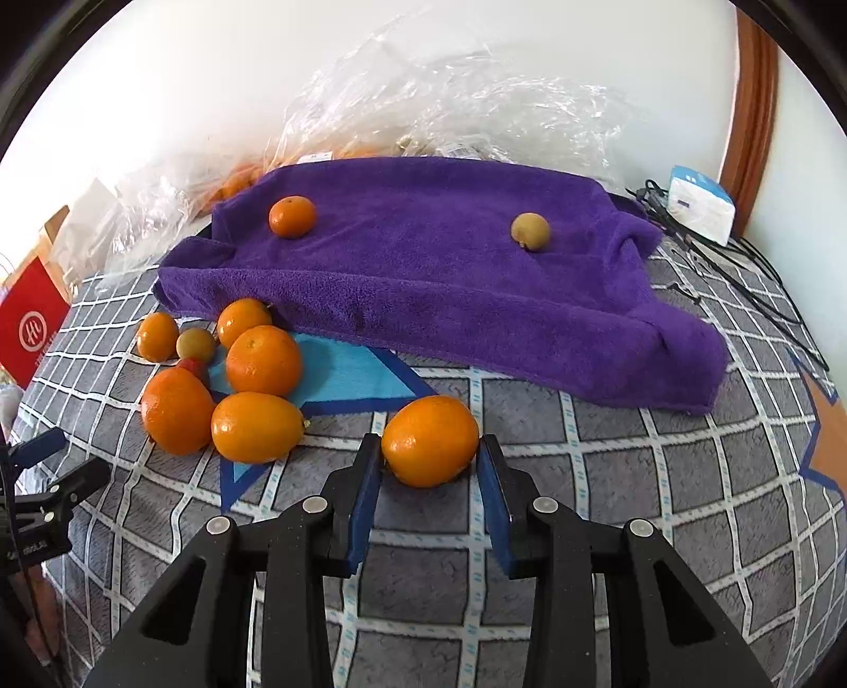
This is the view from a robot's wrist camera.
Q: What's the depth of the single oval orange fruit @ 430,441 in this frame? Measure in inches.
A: It's 4.1 in away.
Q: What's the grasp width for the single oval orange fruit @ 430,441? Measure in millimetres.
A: roughly 35 mm
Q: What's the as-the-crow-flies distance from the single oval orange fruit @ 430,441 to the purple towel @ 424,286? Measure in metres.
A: approx 0.067 m
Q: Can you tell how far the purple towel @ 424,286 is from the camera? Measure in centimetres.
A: That's 13.8 cm.
